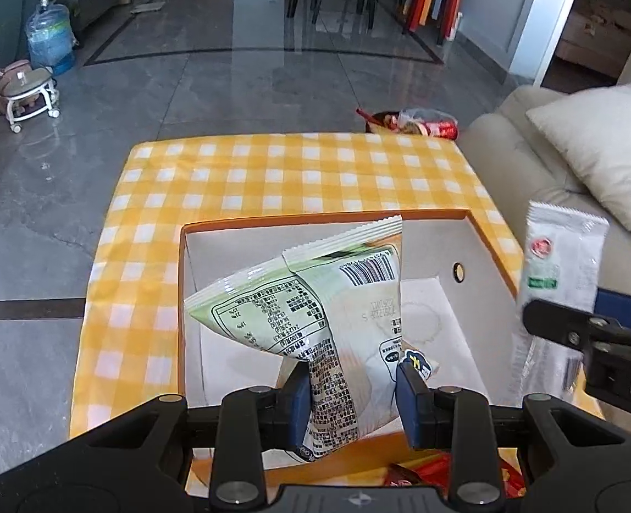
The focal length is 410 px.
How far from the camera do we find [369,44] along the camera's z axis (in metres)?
2.262

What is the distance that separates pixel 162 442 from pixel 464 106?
2.059 meters

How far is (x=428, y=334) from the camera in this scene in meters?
0.439

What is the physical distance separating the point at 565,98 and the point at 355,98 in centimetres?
115.6

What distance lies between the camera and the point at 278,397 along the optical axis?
0.109 meters

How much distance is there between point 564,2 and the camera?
64.87 inches

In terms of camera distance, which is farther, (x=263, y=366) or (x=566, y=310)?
(x=263, y=366)

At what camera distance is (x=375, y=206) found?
22.72 inches

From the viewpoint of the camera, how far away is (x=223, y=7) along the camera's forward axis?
262.3 centimetres

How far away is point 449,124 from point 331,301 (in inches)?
39.57

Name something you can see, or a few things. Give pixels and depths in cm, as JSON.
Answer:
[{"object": "yellow checked tablecloth", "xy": [275, 172], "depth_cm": 60.8}]

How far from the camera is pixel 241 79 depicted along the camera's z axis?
1.758m

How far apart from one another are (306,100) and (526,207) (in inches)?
46.78

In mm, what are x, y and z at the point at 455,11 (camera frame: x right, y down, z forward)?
(886, -1656, 2274)

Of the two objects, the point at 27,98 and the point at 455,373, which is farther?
the point at 27,98

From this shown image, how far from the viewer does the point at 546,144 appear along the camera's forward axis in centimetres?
76.2

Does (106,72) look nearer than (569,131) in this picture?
No

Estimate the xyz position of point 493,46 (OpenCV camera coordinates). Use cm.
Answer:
(107.1, -133.2, 214.7)
